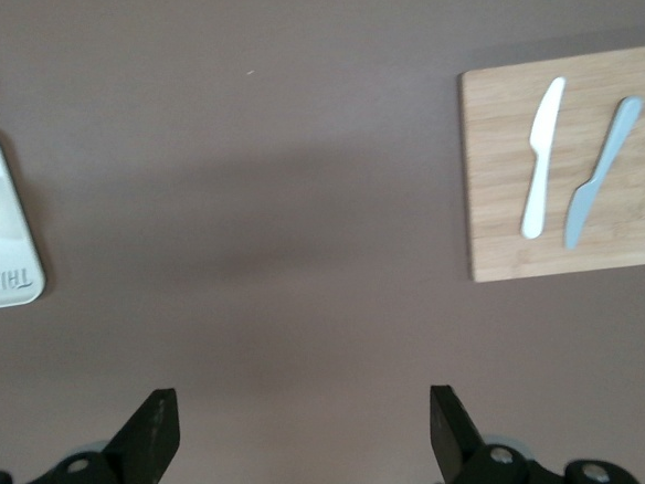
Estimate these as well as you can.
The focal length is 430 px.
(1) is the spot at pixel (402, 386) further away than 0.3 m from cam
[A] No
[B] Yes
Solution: B
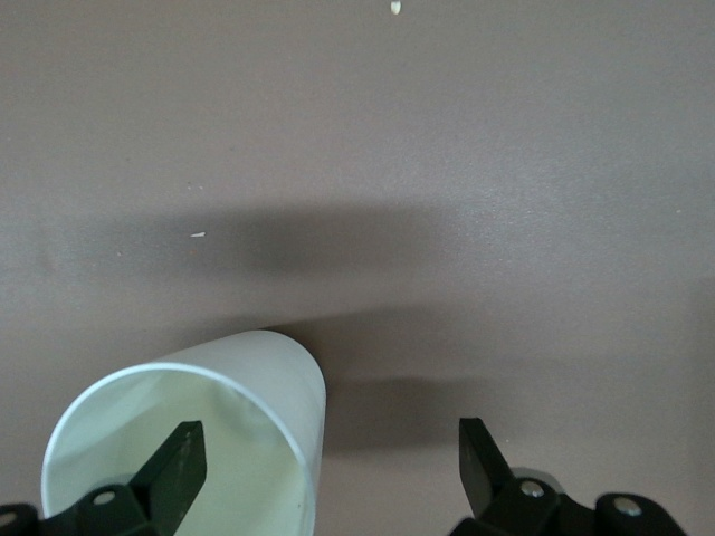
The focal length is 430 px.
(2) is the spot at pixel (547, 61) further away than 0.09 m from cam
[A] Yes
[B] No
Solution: A
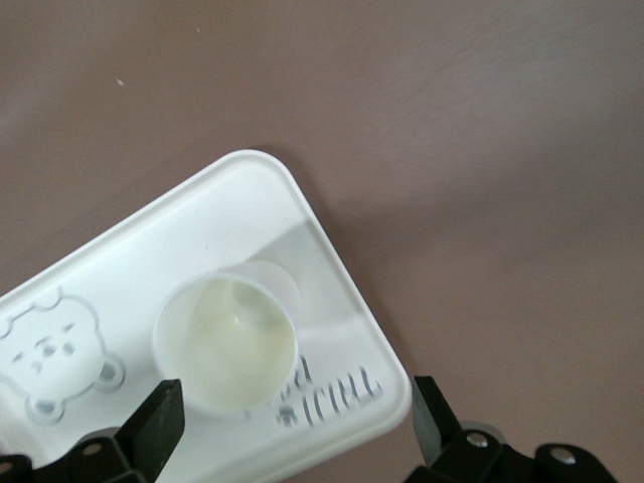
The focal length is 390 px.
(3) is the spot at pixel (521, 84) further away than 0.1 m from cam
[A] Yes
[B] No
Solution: A
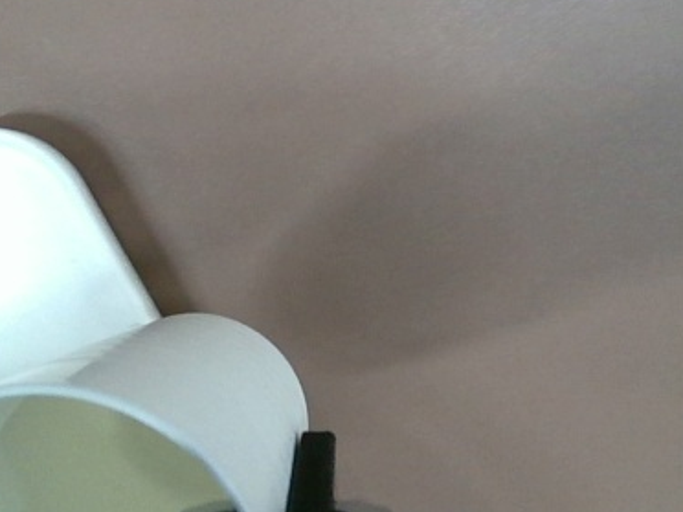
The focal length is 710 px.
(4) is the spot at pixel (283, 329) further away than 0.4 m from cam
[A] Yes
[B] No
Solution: B
